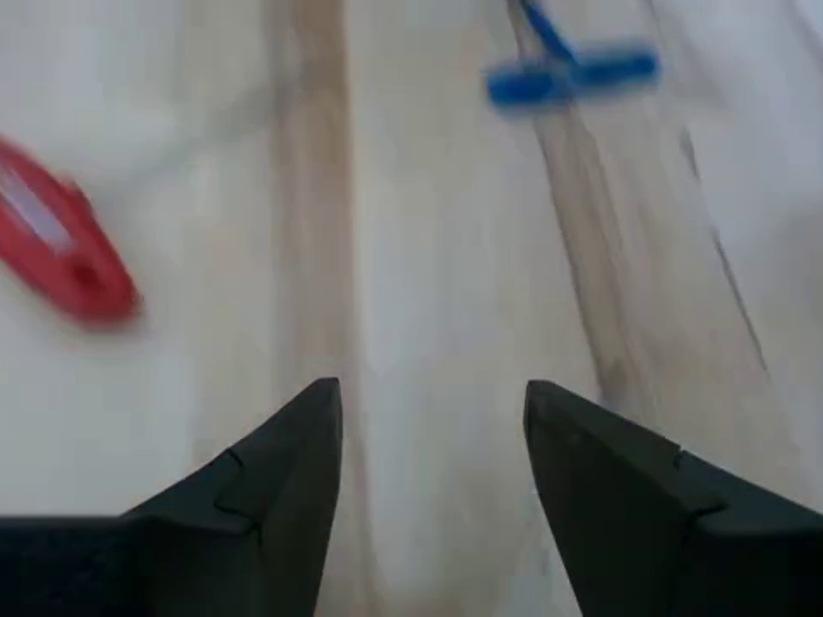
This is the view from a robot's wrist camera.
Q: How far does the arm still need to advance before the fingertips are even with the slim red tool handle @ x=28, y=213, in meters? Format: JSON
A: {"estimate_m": 0.047}
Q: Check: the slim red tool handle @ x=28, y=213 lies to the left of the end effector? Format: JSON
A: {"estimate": true}
